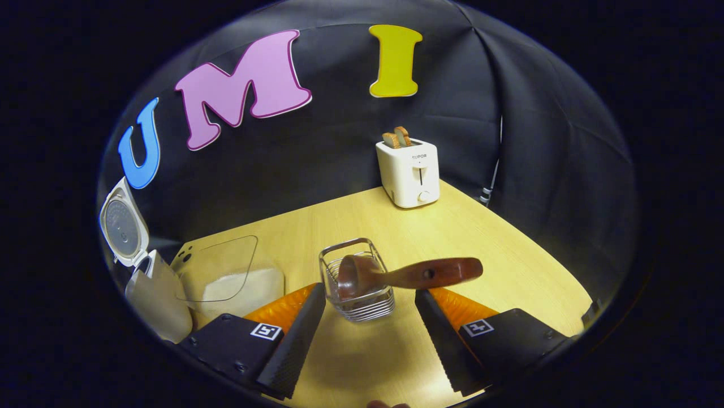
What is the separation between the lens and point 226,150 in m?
0.356

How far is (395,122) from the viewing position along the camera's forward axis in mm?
496

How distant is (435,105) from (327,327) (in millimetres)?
687

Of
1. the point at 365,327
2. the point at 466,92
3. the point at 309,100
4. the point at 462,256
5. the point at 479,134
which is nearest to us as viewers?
the point at 365,327

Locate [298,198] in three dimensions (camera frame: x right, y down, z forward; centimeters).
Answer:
(-20.8, -4.2, 56.0)

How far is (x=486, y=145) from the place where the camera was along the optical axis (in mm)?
520

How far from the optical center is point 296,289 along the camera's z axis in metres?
0.289

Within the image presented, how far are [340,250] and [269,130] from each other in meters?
0.375

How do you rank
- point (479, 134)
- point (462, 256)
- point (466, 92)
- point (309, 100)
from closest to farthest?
point (462, 256), point (309, 100), point (466, 92), point (479, 134)

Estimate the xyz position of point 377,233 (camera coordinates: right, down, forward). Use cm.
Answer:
(3.2, 5.9, 40.5)

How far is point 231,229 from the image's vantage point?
21.31 inches

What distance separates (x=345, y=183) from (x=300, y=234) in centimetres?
23.8

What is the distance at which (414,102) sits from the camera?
18.11 inches

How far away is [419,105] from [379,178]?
0.314 meters

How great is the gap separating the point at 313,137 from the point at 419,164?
0.286m

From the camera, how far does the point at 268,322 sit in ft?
0.248

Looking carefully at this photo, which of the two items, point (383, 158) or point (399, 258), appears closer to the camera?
point (399, 258)

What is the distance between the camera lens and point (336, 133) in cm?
46.0

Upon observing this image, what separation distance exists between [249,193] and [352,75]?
0.483 meters

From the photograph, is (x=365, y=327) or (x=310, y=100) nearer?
(x=365, y=327)

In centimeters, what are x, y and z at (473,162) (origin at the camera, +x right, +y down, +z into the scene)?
(40.6, -19.8, 56.6)

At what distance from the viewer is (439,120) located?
0.497 m

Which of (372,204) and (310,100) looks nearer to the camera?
(310,100)
